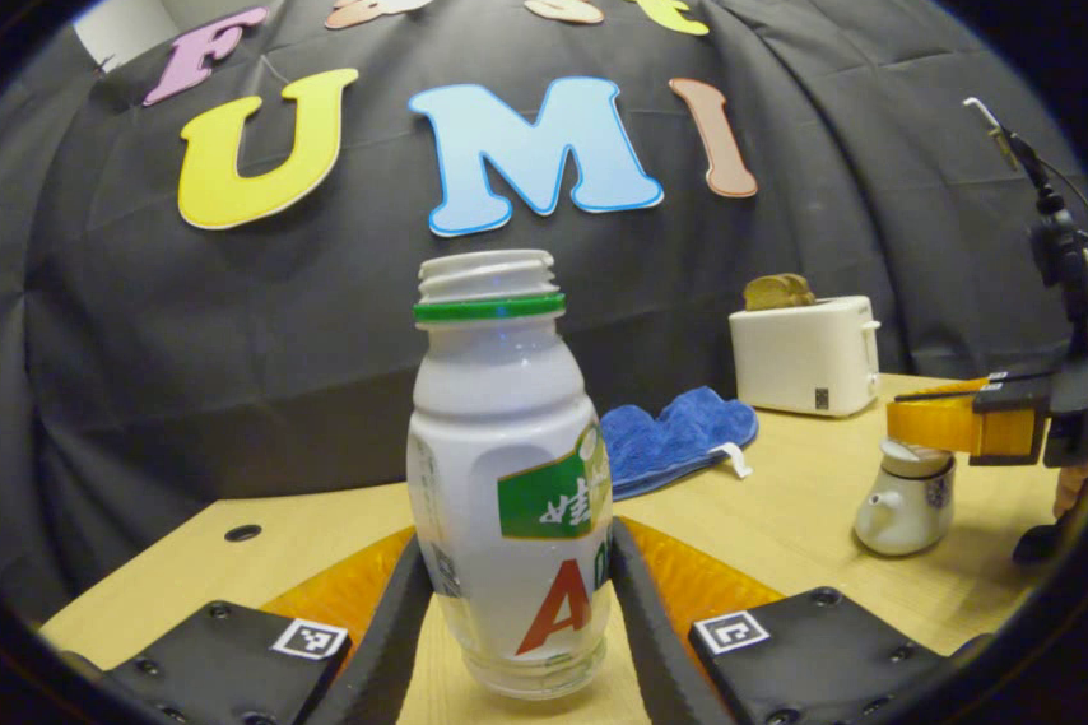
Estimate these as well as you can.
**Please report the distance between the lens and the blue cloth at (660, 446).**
The blue cloth at (660, 446) sits about 42.2 cm away.

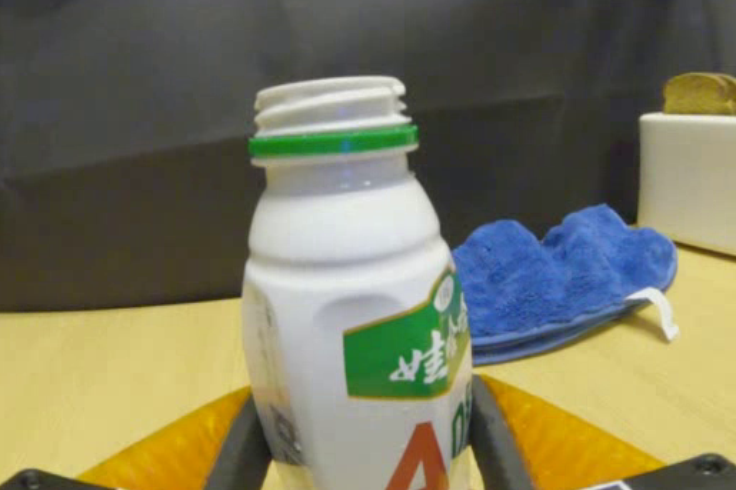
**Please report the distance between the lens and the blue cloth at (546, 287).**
The blue cloth at (546, 287) sits about 32.0 cm away.

